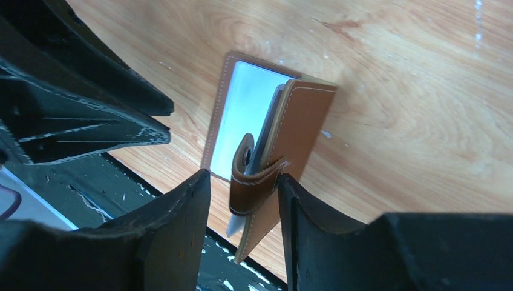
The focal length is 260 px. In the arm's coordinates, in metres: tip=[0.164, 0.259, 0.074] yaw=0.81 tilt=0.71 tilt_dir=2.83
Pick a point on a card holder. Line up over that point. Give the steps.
Card holder: at (307, 93)
Spot straight below the gripper: (274, 149)
Error right in the image ~ 0.033 m
Error up in the image ~ 0.045 m
Image right, in the arm's axes = (cos(yaw), sin(yaw)) = (cos(0.81), sin(0.81)) = (0.689, 0.724)
Image up, in the arm's axes = (-sin(yaw), cos(yaw)) = (-0.724, 0.689)
Move = error right * image right + error up * image up = 0.033 * (0.689, 0.724) + 0.045 * (-0.724, 0.689) = (-0.010, 0.055) m
Goal = tip + move = (0.164, 0.259) + (-0.010, 0.055) = (0.154, 0.314) m
Distance to move = sqrt((-0.010)**2 + 0.055**2) = 0.056 m
Lined up before the move (within 0.02 m)? 0.056 >= 0.02, so no
